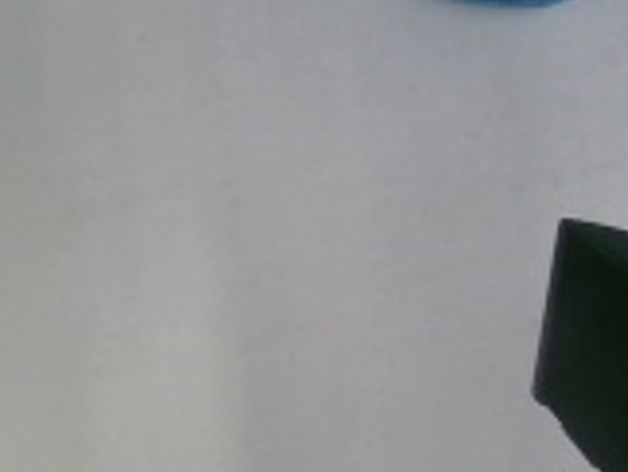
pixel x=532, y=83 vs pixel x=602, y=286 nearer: pixel x=602, y=286
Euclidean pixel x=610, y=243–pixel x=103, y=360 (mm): 183
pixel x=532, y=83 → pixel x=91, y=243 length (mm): 141
